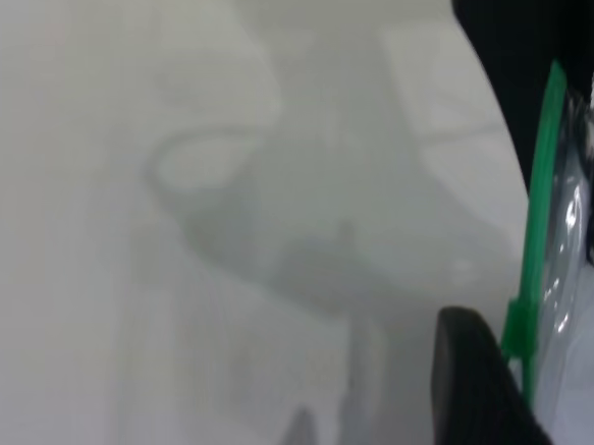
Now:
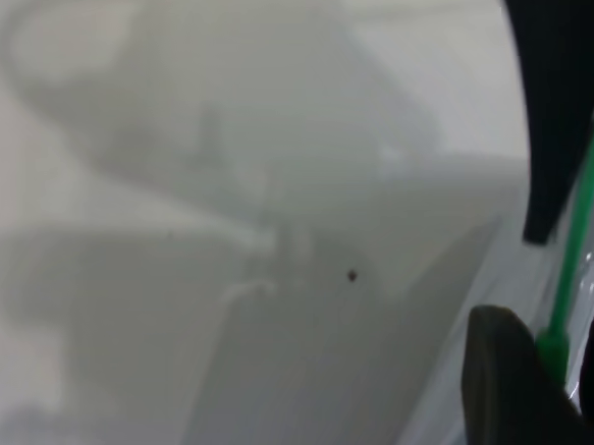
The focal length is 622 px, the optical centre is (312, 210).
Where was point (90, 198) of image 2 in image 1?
[281, 349]
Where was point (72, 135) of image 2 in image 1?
[263, 299]
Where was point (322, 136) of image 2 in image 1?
[470, 275]
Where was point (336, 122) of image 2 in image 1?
[481, 261]
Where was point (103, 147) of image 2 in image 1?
[287, 305]
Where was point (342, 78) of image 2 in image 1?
[479, 224]
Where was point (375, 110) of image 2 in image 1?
[515, 247]
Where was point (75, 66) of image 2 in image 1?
[260, 244]
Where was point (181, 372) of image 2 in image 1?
out of view
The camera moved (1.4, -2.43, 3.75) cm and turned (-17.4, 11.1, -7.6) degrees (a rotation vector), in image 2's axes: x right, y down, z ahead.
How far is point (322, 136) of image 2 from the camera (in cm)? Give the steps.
In image 1: (470, 275)
Lens distortion: small
Without the rotation = (470, 275) rotated by (17.4, -11.1, 7.6) degrees = (350, 97)
Disparity in y = 97 - 136 = -39 px
Pixels from centre = 97 - 210 = -113 px
Depth = (focal length * move down - pixels from centre * move ahead) / disparity = (622 * (-2.43) - (-113) * 3.75) / (-39) = (-1511.46 - (-423.75)) / (-39) = -1087.71 / (-39) = 27.9 cm
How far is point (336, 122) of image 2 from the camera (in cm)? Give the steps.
In image 1: (481, 261)
Lens distortion: small
Without the rotation = (481, 261) rotated by (17.4, -11.1, 7.6) degrees = (362, 85)
Disparity in y = 85 - 122 = -37 px
Pixels from centre = 85 - 210 = -125 px
Depth = (focal length * move down - pixels from centre * move ahead) / disparity = (622 * (-2.43) - (-125) * 3.75) / (-37) = (-1511.46 - (-468.75)) / (-37) = -1042.71 / (-37) = 28.2 cm
